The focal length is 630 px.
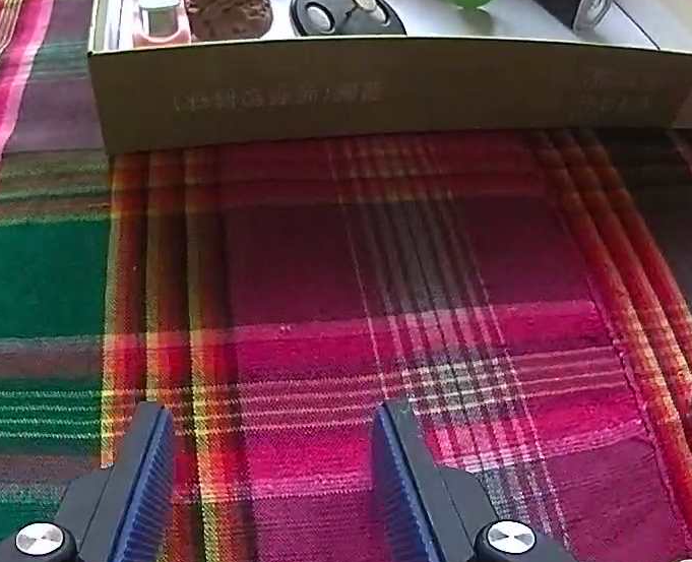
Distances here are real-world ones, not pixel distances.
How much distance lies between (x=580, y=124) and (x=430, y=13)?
8.1cm

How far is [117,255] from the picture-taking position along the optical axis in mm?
153

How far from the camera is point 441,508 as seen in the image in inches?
3.47

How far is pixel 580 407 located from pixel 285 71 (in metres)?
0.115

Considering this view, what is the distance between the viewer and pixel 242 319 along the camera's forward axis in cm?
14.7

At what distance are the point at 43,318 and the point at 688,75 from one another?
0.221 m

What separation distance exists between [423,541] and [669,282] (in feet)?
0.422

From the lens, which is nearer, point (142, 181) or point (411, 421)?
point (411, 421)

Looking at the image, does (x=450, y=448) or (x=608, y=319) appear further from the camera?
(x=608, y=319)

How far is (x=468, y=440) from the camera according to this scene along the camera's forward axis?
13.5 cm

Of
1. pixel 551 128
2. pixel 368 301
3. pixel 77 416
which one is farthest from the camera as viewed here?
pixel 551 128

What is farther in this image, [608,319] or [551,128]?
[551,128]

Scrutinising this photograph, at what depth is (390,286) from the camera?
0.158 meters

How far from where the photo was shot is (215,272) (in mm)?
153

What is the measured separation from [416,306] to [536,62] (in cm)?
8.5

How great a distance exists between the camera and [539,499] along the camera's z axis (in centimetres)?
12.8

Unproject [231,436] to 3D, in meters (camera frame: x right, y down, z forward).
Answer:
(-0.024, 0.033, 0.129)

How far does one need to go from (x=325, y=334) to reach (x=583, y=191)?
3.89 inches

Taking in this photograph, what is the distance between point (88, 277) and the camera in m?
0.148

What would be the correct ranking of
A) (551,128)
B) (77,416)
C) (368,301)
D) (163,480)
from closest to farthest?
(163,480)
(77,416)
(368,301)
(551,128)

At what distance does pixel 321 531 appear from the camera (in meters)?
0.119

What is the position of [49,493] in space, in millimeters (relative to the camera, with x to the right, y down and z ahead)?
(-61, 45, 115)

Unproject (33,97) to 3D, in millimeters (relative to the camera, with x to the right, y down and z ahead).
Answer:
(-105, -62, 186)
